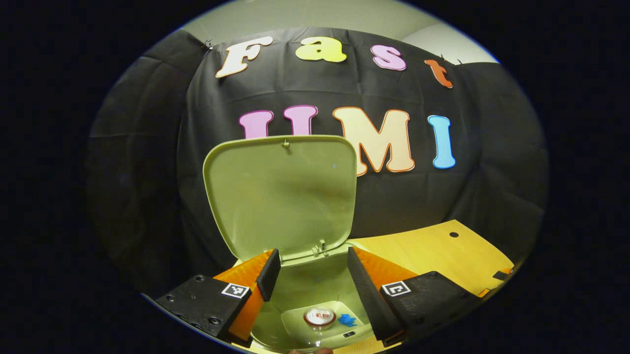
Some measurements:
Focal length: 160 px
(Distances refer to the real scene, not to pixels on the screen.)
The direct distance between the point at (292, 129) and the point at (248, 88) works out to 274 mm.
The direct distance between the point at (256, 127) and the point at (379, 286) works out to 591 mm.
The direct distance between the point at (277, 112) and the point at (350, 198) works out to 465 mm.
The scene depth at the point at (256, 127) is 517 mm.
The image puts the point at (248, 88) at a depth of 475 mm.
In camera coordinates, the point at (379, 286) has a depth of 67 mm.
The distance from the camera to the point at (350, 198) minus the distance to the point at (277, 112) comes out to -299 mm.
